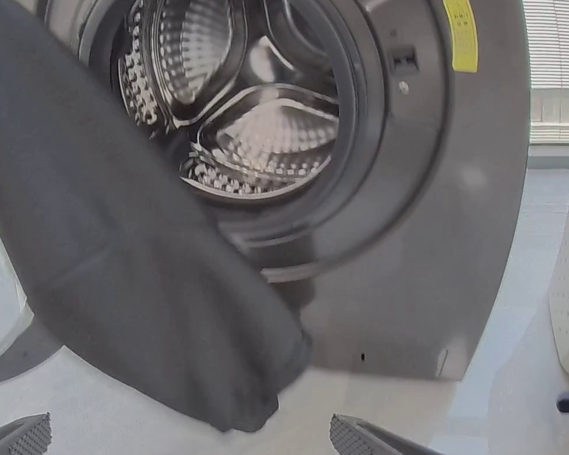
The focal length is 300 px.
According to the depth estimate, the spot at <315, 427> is 44 cm from the camera.
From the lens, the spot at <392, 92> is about 24 cm away.
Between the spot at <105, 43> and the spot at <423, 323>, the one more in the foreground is the spot at <105, 43>.
